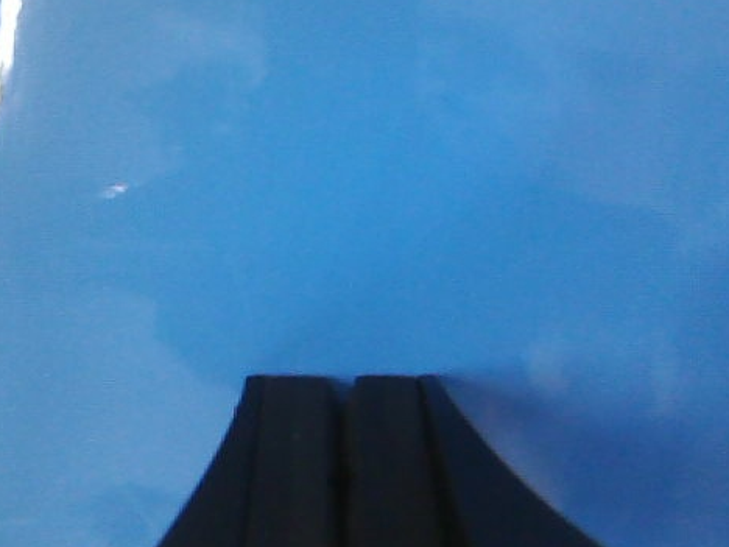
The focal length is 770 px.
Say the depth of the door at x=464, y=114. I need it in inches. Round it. Maybe 4 inches.
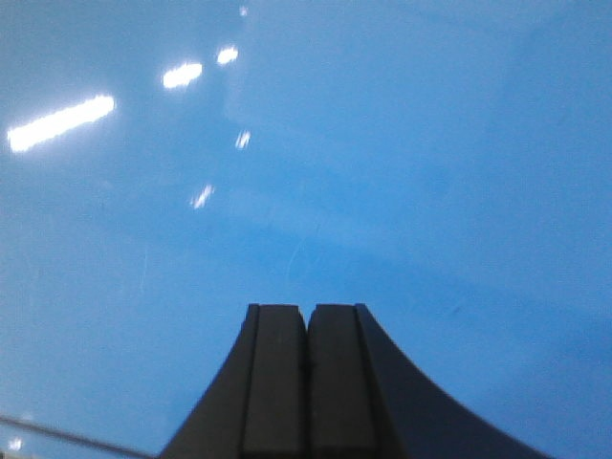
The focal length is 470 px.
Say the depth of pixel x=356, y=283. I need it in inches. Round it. Maybe 9 inches.
